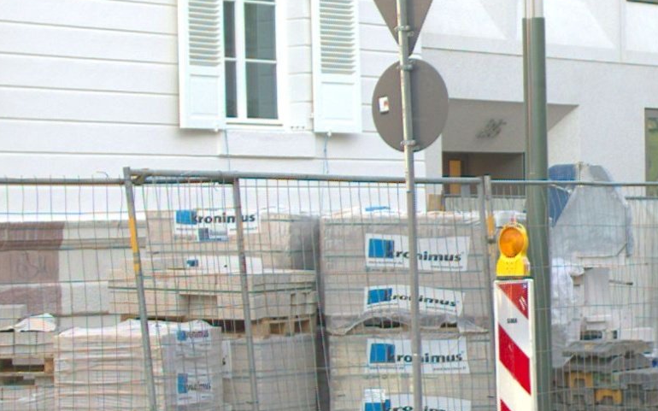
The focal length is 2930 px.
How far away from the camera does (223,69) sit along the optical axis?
27246 millimetres

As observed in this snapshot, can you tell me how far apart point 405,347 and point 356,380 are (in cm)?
57

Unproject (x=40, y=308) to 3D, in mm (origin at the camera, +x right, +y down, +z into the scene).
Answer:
(-2047, 722, 20848)

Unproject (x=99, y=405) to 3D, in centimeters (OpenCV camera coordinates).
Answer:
(-155, 135, 1984)

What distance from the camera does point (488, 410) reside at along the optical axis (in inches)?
839

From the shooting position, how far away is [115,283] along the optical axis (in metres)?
26.0

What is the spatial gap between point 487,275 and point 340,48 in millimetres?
8002

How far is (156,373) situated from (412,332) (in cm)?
234

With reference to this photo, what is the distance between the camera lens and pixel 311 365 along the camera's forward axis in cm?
2111

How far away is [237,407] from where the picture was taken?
2050 cm

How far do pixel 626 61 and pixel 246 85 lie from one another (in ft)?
28.0

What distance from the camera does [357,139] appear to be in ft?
96.0

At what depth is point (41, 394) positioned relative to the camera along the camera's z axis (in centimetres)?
2062

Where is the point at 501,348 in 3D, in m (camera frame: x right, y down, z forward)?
(1.25, 1.03, 21.27)

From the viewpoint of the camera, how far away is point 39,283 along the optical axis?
993 inches

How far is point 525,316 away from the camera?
1907 cm

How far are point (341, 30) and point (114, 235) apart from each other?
4.16m

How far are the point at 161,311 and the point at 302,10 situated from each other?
26.7 ft
